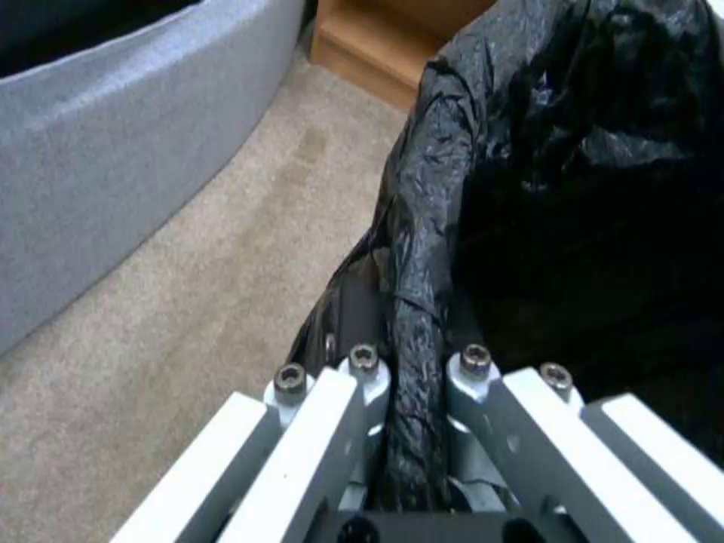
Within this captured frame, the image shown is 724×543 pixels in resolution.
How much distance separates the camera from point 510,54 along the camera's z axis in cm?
14.3

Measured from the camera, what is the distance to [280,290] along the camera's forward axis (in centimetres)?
50.4

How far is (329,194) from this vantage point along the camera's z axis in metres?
0.64

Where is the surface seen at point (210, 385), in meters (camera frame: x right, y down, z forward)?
(-0.171, 0.096, 0.410)

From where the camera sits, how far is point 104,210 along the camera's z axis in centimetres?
39.6

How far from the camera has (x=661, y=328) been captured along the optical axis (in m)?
0.20

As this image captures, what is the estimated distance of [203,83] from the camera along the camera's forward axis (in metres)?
0.47

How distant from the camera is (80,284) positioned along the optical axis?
1.330 feet

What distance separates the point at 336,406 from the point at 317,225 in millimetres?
523

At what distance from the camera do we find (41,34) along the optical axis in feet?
1.00

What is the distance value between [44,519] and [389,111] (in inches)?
30.30

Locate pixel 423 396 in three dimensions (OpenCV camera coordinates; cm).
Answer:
(1.5, 2.4, 9.3)

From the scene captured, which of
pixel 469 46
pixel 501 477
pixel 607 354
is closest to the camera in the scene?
pixel 501 477

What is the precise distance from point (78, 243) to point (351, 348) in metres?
0.41

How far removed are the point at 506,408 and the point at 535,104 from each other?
0.12 meters

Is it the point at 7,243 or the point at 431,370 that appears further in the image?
the point at 7,243

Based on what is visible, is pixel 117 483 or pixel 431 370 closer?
pixel 431 370

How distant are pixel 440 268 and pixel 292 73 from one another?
788 millimetres

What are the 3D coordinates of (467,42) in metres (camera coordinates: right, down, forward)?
(0.040, -0.066, 0.141)

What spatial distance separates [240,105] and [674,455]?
0.61 meters

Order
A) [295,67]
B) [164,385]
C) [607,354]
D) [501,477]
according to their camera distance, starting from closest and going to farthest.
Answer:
[501,477], [607,354], [164,385], [295,67]

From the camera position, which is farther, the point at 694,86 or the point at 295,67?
the point at 295,67

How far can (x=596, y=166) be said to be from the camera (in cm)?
17.6
